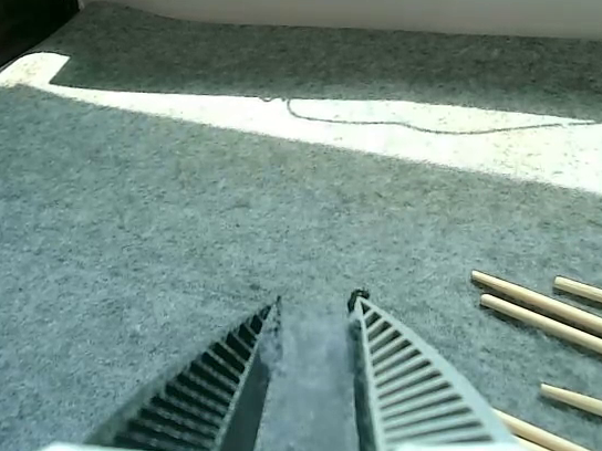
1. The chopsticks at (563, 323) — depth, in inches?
8.8in
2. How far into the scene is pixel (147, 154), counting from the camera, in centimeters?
35.7cm
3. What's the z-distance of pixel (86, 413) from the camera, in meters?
0.220m
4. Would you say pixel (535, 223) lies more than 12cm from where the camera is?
yes
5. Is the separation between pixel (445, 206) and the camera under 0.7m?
yes
